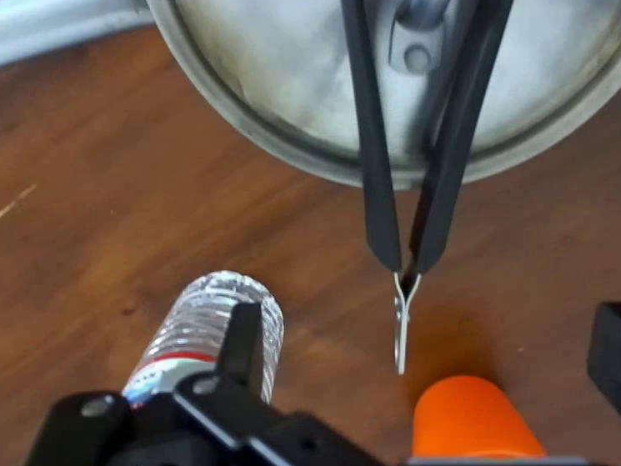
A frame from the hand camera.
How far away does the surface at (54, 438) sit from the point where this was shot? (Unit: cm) ~9.8 centimetres.
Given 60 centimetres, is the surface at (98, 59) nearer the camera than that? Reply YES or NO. YES.
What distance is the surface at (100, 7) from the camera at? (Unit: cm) ~23.1 centimetres.
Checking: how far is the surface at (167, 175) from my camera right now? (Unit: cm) ~33.3 centimetres.
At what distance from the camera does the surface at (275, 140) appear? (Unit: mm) ~231 millimetres.
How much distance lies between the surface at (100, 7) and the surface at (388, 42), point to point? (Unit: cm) ~10.8 centimetres.
